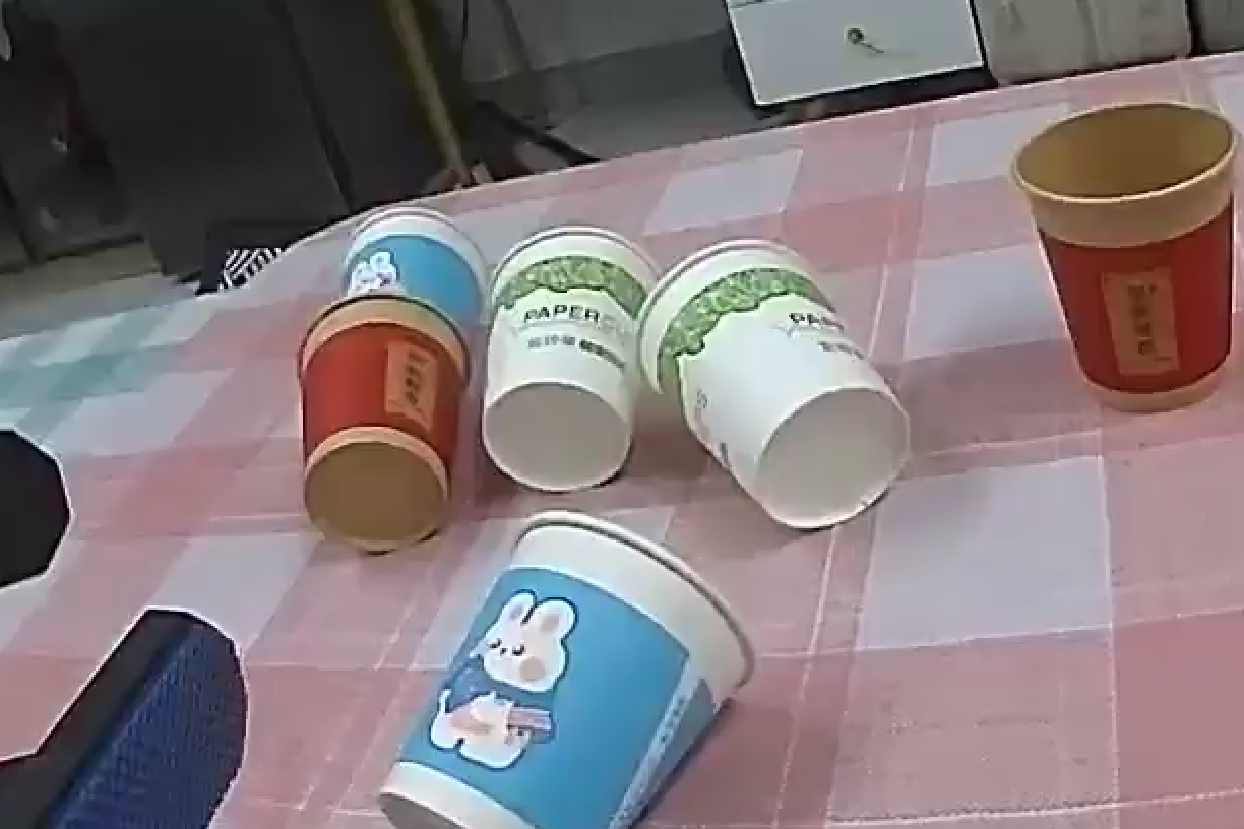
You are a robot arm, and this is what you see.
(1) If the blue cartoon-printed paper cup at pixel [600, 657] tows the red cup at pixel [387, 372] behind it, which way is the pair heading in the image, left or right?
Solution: right
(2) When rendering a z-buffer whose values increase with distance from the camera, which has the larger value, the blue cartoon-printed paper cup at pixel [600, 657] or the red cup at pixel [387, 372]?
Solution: the red cup
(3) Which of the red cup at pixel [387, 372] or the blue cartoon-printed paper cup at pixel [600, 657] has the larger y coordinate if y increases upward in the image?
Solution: the red cup
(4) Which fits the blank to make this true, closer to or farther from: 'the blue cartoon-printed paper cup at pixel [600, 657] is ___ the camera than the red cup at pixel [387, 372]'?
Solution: closer to
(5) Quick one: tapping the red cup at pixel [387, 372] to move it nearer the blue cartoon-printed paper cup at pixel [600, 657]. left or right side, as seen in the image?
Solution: left
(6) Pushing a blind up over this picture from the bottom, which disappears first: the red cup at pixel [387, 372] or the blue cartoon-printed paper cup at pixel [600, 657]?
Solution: the blue cartoon-printed paper cup
